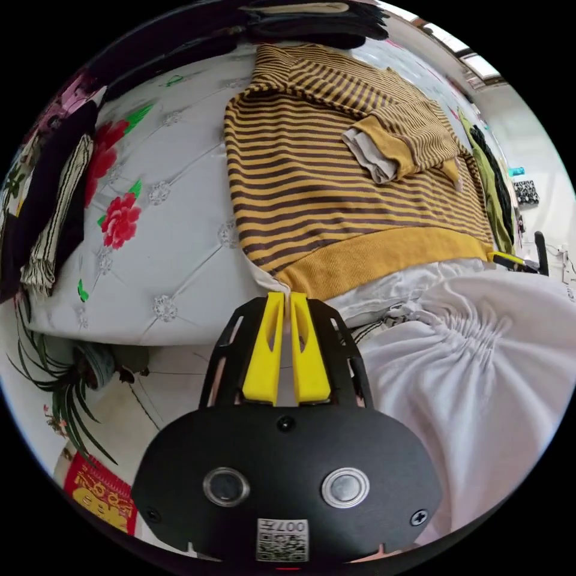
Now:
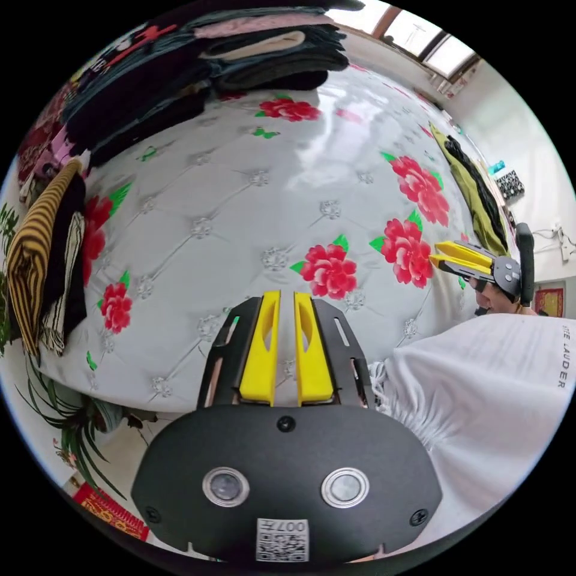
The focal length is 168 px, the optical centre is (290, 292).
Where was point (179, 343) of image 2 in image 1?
[193, 251]
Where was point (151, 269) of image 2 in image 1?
[169, 175]
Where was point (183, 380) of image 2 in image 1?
[192, 297]
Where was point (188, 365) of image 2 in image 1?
[201, 277]
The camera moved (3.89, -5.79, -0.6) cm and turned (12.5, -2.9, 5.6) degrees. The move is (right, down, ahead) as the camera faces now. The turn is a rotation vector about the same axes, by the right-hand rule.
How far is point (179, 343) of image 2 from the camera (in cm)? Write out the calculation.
Match in image 1: (193, 251)
Lens distortion: too large to triangulate
Depth by eye ~ 16.9 cm
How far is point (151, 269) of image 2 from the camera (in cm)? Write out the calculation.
Match in image 1: (169, 175)
Lens distortion: too large to triangulate
Depth by eye ~ 17.6 cm
